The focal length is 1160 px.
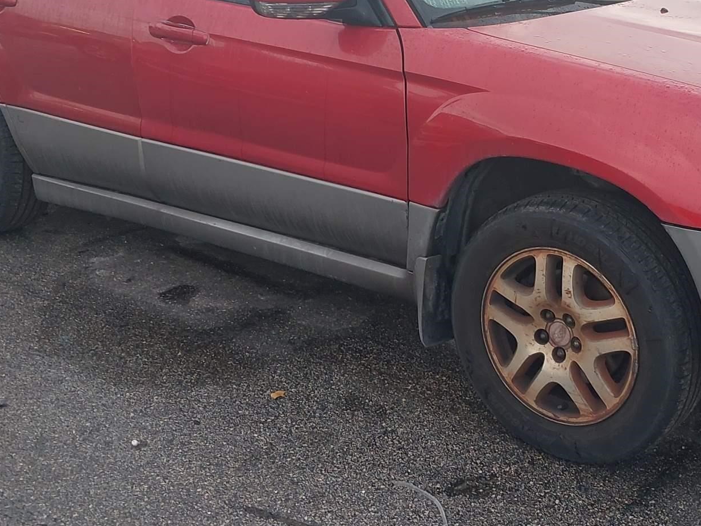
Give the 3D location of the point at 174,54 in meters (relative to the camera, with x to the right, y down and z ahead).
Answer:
(-0.58, -0.69, 3.86)

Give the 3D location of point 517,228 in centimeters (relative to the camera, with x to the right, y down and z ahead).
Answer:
(44, -9, 306)

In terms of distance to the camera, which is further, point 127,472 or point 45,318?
point 45,318

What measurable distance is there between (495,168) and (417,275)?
0.40 m

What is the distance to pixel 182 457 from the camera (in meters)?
3.34

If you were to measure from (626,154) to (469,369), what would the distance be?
85cm

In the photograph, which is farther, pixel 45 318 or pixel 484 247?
pixel 45 318

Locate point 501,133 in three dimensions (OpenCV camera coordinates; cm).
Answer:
(40, -34, 304)

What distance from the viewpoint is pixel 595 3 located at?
138 inches

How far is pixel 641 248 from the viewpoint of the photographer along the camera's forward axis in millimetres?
2850

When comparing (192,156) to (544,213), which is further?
(192,156)

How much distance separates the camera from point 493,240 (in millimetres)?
3125

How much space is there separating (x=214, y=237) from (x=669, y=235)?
1.73 m

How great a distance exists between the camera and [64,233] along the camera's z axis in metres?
5.10

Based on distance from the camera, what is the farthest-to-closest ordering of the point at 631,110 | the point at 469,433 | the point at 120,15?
the point at 120,15, the point at 469,433, the point at 631,110

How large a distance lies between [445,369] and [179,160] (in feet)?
3.75

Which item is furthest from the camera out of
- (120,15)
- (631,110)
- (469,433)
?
(120,15)

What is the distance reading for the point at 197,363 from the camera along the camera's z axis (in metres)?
3.88

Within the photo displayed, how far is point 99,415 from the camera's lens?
11.8ft

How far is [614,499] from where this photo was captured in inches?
119

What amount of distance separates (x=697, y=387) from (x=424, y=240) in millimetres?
875

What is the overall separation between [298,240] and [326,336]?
0.43 metres

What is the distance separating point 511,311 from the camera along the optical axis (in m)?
3.20
